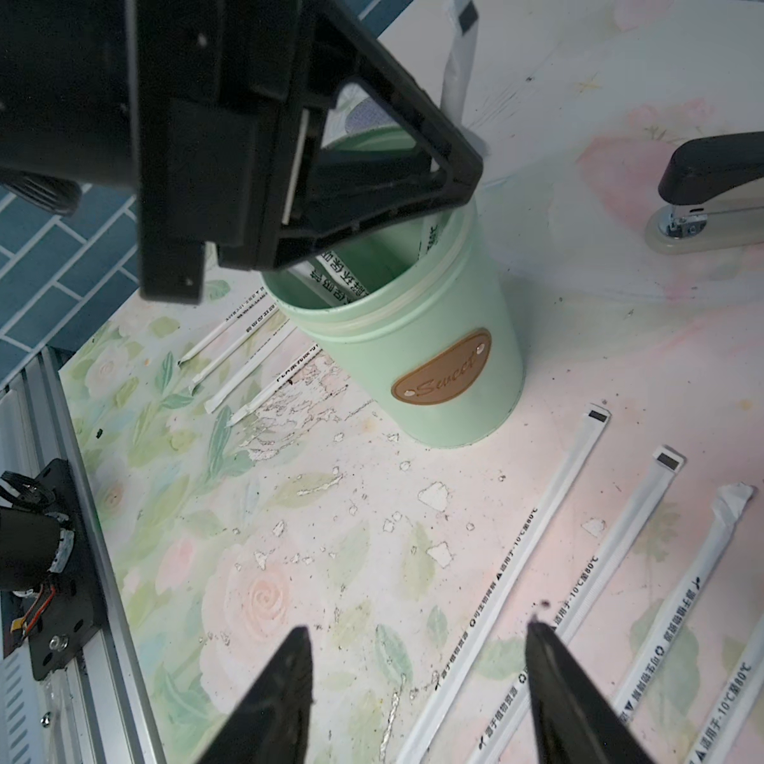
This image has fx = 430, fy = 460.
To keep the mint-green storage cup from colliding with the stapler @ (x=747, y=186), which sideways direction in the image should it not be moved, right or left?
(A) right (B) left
A
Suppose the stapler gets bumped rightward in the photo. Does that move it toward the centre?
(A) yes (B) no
B
